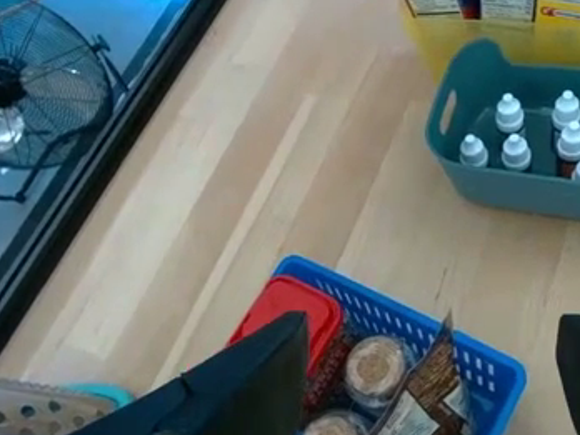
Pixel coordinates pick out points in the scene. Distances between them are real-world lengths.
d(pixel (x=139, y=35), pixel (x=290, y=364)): 234.1 centimetres.
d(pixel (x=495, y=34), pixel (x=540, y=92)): 5.0 centimetres.
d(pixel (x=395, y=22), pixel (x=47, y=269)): 36.0 centimetres.
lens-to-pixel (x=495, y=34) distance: 35.3 centimetres.
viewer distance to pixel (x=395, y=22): 47.0 centimetres.
